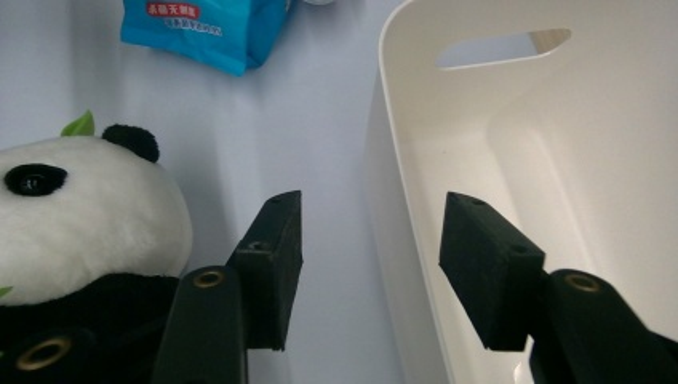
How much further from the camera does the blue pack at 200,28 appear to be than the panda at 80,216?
98 mm
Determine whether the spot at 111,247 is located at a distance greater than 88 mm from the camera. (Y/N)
Y
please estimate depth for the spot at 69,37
317 mm
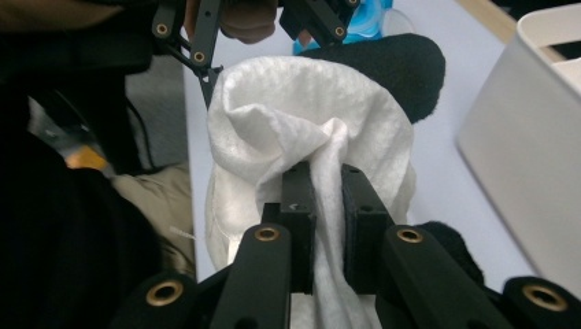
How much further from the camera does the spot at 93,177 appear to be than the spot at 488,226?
112 mm
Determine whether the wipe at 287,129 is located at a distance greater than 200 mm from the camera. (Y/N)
N
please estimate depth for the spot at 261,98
103 mm
